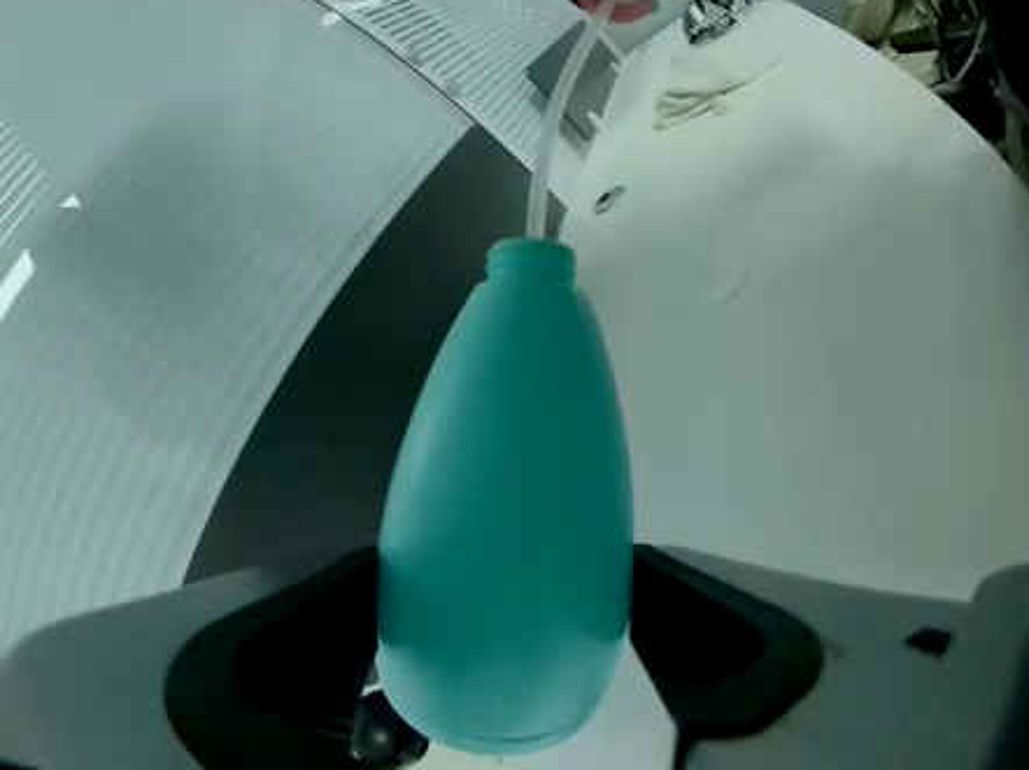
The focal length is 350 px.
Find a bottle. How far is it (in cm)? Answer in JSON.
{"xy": [506, 538], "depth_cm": 6.3}
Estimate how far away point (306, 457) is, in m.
0.328
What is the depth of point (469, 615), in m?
0.063
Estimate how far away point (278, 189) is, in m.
0.382
